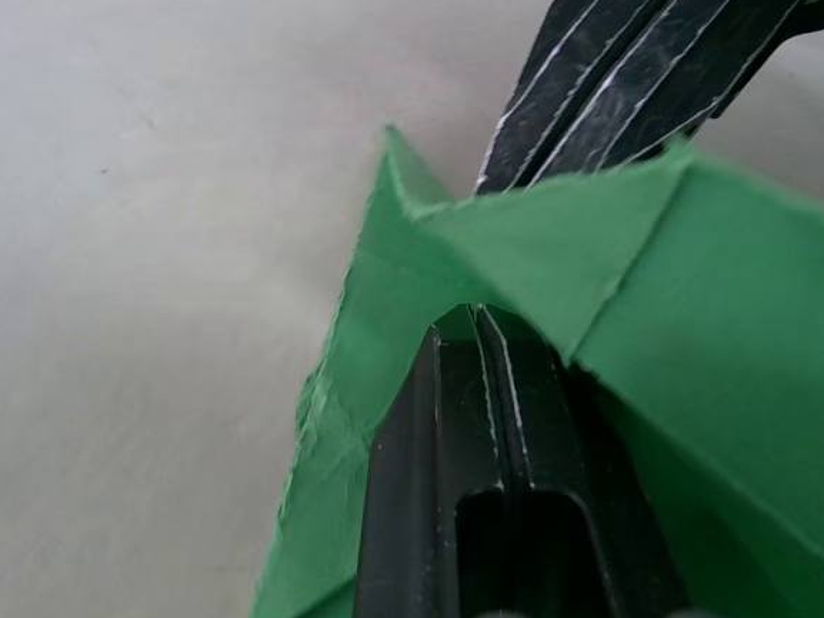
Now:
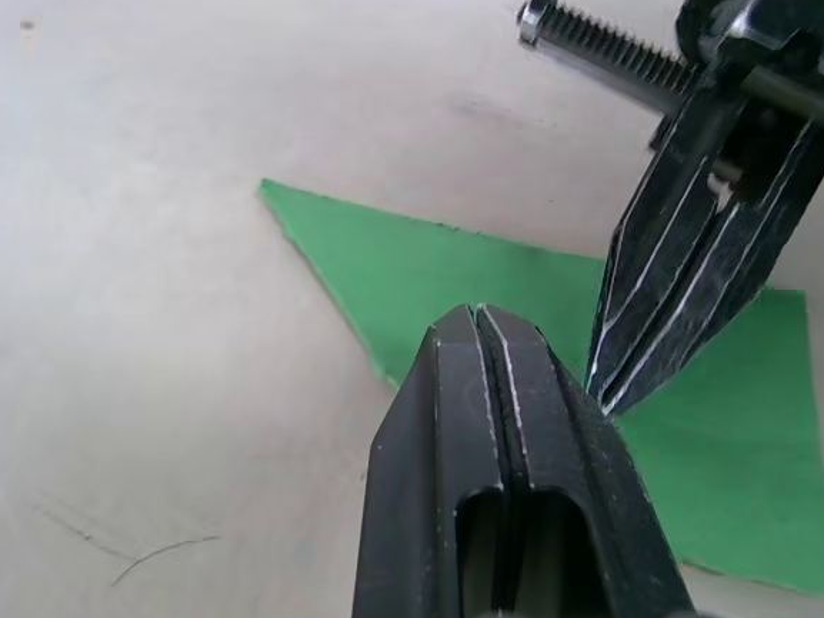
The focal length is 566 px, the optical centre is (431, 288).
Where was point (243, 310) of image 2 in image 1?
[246, 316]
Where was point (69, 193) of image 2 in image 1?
[55, 144]
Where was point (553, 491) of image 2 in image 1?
on the gripper
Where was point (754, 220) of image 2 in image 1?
moved
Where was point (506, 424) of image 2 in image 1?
on the gripper
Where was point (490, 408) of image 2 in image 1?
on the gripper
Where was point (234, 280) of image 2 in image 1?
[240, 276]
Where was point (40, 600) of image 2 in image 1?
out of view
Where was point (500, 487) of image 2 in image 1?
on the gripper
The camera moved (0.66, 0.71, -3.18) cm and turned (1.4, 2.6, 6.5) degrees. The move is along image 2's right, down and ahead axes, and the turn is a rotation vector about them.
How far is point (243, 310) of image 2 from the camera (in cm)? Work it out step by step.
Match in image 1: (246, 316)
Lens distortion: small
With the camera's turn undone = (246, 316) rotated by (-1.4, -2.6, -6.5) degrees = (222, 353)
Disparity in y = 353 - 310 = 43 px
Pixels from centre = 353 - 288 = 65 px
Depth = (focal length × move down - pixels from centre × move ahead) / disparity = (566 × 0.71 - 65 × (-3.18)) / 43 = (401.86 - (-206.7)) / 43 = 608.56 / 43 = 14.2 cm
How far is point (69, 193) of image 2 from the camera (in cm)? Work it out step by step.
Match in image 1: (55, 144)
Lens distortion: small
With the camera's turn undone = (55, 144) rotated by (-1.4, -2.6, -6.5) degrees = (5, 200)
Disparity in x = 5 - 69 = -64 px
Pixels from centre = 5 - 431 = -426 px
Depth = (focal length × move right - pixels from centre × move ahead) / disparity = (566 × 0.66 - (-426) × (-3.18)) / (-64) = (373.56 - 1354.68) / (-64) = -981.12 / (-64) = 15.3 cm
